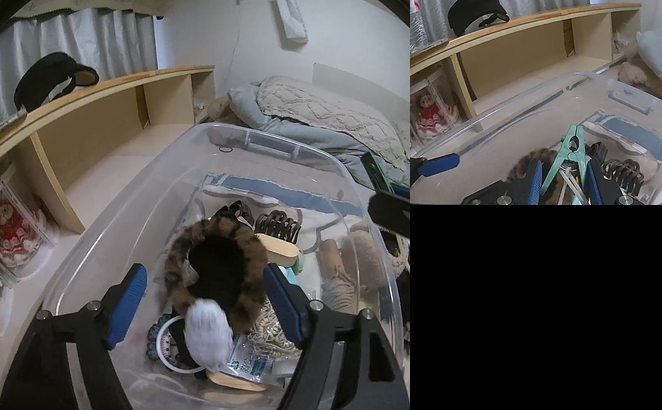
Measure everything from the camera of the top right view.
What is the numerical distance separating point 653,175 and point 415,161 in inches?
17.22

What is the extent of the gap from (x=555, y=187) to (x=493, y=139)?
127 mm

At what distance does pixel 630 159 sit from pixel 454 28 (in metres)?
0.57

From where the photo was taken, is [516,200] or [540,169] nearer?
[516,200]

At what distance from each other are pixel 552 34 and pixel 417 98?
688mm

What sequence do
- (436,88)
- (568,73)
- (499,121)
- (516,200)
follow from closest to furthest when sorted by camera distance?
1. (516,200)
2. (499,121)
3. (568,73)
4. (436,88)

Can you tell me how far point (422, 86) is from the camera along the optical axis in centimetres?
45.6

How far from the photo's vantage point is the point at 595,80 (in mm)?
361

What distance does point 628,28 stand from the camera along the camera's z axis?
1.01 m

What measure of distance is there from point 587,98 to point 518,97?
0.500 feet

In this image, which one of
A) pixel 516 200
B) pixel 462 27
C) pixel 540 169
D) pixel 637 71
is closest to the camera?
pixel 516 200

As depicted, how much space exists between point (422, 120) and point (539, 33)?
2.077ft

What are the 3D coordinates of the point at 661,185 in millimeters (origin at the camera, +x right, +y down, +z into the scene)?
(131, 87, 156)

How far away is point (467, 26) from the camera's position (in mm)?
431

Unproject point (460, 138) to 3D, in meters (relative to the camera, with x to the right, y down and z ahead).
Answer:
(-0.112, 0.050, 0.261)

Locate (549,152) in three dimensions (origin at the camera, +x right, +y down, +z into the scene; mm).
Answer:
(24, 88, 326)

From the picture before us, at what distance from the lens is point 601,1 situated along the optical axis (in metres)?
1.09

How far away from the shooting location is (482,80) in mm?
781

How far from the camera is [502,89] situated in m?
0.81

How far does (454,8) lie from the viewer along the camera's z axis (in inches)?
19.09

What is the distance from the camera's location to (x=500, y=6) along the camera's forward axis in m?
0.48

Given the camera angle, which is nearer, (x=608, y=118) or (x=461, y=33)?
(x=461, y=33)

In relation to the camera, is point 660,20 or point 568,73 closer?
point 568,73
